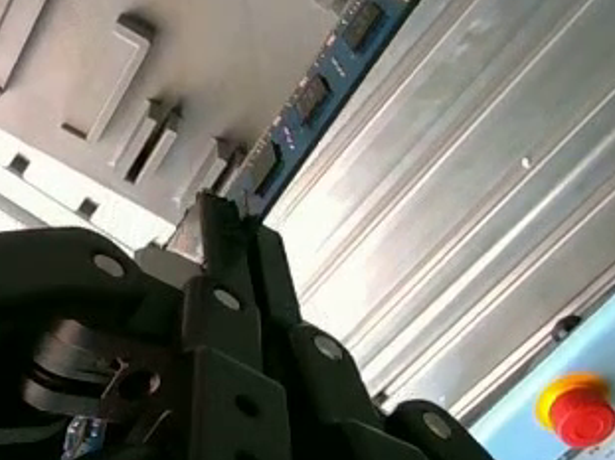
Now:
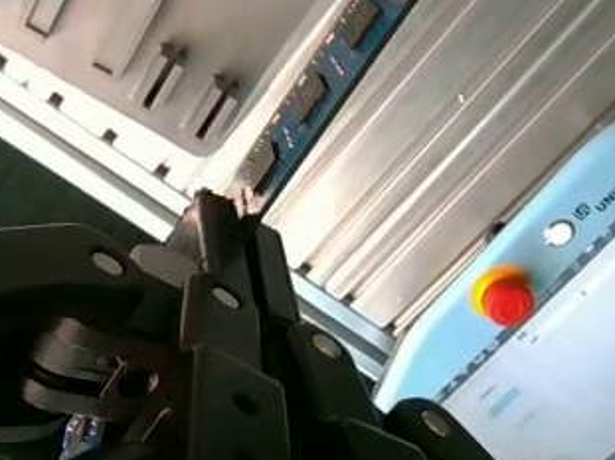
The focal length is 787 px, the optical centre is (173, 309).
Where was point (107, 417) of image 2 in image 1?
on the gripper
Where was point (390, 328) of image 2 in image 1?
hidden
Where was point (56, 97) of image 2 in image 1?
[20, 160]
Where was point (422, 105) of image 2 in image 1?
[477, 174]
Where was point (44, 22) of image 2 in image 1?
out of view
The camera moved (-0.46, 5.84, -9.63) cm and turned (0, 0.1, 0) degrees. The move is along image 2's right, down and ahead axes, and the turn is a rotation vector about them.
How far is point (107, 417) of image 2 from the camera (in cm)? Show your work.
Same point in image 1: it moves with the camera, so can't triangulate
Estimated depth ≈ 11.3 cm
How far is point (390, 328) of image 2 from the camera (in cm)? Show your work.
Same point in image 1: hidden, so can't triangulate
Estimated depth ≈ 56.0 cm
